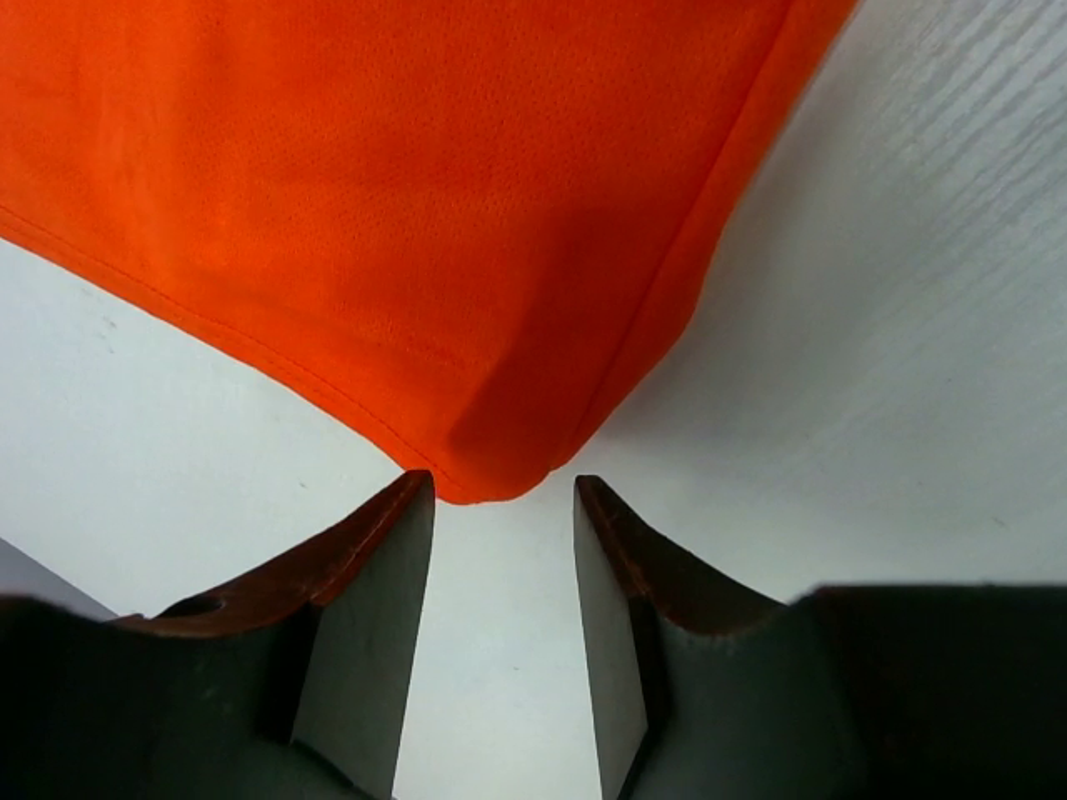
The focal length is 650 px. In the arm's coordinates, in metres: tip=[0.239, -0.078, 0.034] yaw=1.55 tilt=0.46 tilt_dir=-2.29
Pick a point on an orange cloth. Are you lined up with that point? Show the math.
Orange cloth: pixel (442, 212)
Spot straight below the gripper: (522, 454)
Offset right in the image ~ -0.016 m
Offset up in the image ~ 0.058 m
Image right, in the arm's axes = (cos(yaw), sin(yaw)) = (cos(1.55), sin(1.55)) = (0.021, 1.000)
Image up, in the arm's axes = (-sin(yaw), cos(yaw)) = (-1.000, 0.021)
Move = offset right * image right + offset up * image up = -0.016 * (0.021, 1.000) + 0.058 * (-1.000, 0.021) = (-0.058, -0.015) m
New position = tip + move = (0.239, -0.078) + (-0.058, -0.015) = (0.181, -0.093) m
Distance to move = sqrt((-0.058)**2 + (-0.015)**2) = 0.060 m
Lined up (within 0.02 m)? 0.060 >= 0.02, so no
